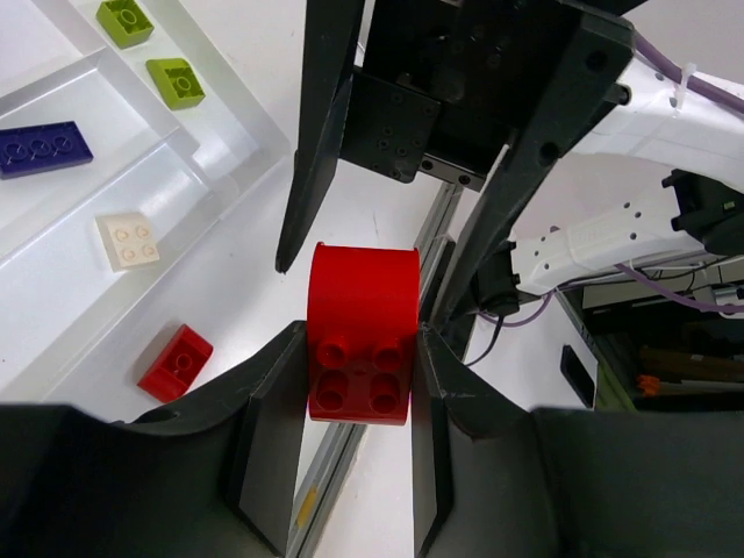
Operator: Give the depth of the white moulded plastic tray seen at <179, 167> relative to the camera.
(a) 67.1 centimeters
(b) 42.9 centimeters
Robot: b
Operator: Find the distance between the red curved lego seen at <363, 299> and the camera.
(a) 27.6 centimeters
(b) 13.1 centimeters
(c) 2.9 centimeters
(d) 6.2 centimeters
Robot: b
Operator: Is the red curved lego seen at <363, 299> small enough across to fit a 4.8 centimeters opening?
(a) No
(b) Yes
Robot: b
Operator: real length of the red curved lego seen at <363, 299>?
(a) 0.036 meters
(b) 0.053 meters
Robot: b
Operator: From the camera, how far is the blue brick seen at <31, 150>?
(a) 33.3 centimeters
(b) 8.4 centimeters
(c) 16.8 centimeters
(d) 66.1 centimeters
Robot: a
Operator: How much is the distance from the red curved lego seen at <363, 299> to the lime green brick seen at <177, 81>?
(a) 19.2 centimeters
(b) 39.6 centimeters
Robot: b
